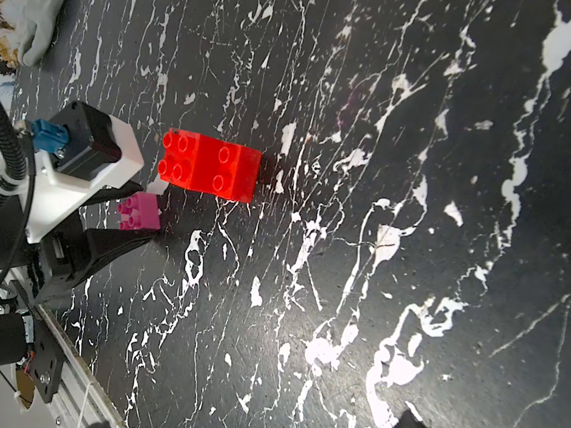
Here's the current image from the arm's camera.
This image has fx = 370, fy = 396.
Camera distance of the spot at pixel (309, 295)?
(A) 23.2 cm
(B) 13.7 cm
Answer: A
Along the viewing direction, how far away is the spot at pixel (546, 300)?
(A) 5.3 cm
(B) 9.4 cm
(C) 16.5 cm
Answer: C
the depth at the spot at pixel (266, 164)?
(A) 5.9 cm
(B) 12.4 cm
(C) 2.8 cm
(D) 26.1 cm
Answer: D
How far from the camera would you say the spot at pixel (458, 46) is?
(A) 10.5 cm
(B) 19.4 cm
Answer: B
What is the distance between the spot at pixel (458, 46) and the spot at pixel (103, 101), measured point to point?
(A) 76.8 cm
(B) 36.1 cm
(C) 347.1 cm
(D) 163.3 cm
Answer: B
Work out how far the spot at pixel (103, 101) is from the camera's viewpoint.
(A) 40.8 cm
(B) 80.6 cm
(C) 57.4 cm
Answer: A
Measure how far the spot at pixel (546, 300) and the spot at pixel (266, 164) are from each other.
(A) 27.2 cm
(B) 43.7 cm
(C) 17.0 cm
(D) 10.6 cm
Answer: C
